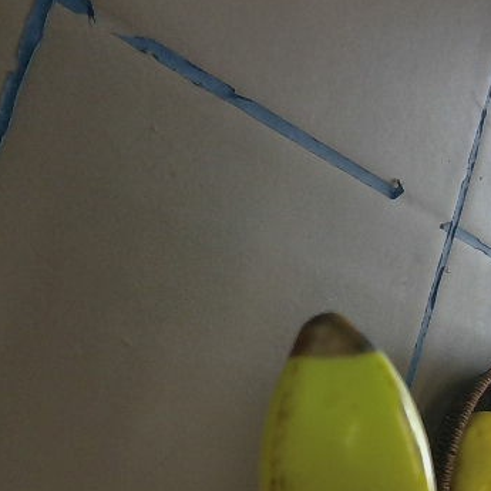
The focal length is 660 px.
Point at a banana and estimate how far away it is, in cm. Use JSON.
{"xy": [346, 473], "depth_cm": 12.3}
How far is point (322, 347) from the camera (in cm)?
13.3
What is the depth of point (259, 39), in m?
0.422
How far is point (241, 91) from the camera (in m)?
0.419
